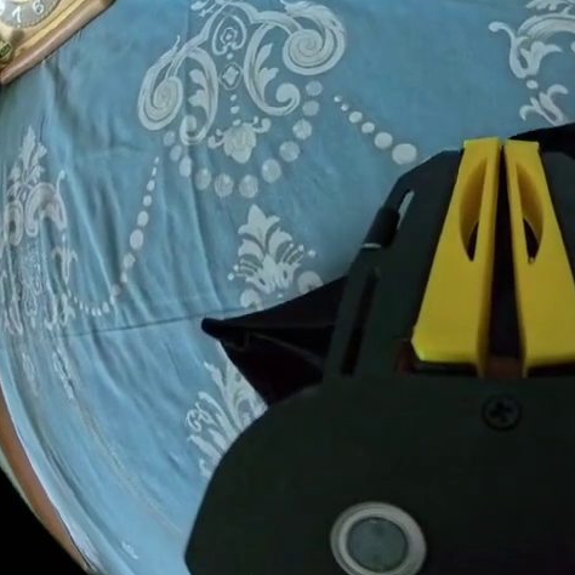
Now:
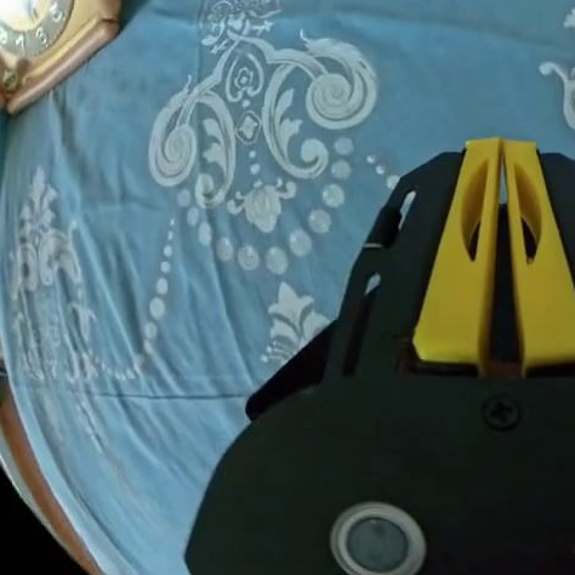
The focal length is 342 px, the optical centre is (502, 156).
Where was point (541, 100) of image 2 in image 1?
[490, 52]
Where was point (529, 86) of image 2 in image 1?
[479, 41]
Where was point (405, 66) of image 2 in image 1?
[371, 23]
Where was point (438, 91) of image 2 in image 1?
[399, 44]
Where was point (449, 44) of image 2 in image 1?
[410, 6]
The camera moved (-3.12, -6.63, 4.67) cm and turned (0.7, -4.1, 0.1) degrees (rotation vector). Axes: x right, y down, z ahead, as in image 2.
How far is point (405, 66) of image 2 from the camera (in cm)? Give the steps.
Match in image 1: (371, 23)
Lens distortion: too large to triangulate
Estimated depth ≈ 39.2 cm
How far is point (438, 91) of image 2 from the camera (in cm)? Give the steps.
Match in image 1: (399, 44)
Lens distortion: too large to triangulate
Estimated depth ≈ 38.4 cm
